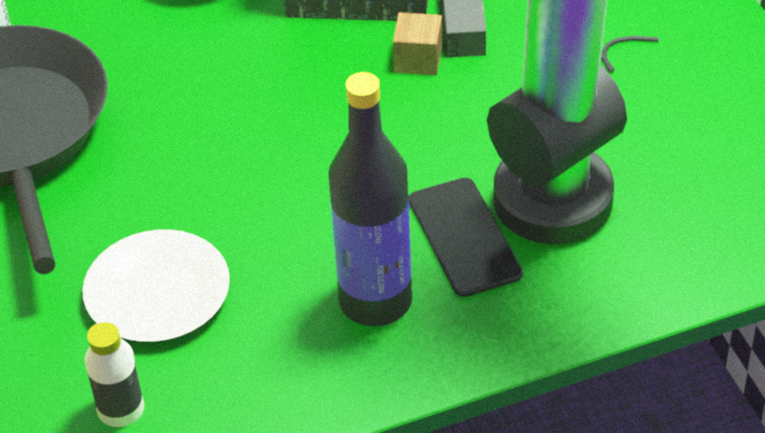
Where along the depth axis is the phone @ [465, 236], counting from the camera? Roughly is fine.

192cm

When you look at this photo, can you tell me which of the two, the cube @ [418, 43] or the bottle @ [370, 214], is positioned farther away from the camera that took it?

the cube

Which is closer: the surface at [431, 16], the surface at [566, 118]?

the surface at [566, 118]

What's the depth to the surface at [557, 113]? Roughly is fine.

181cm

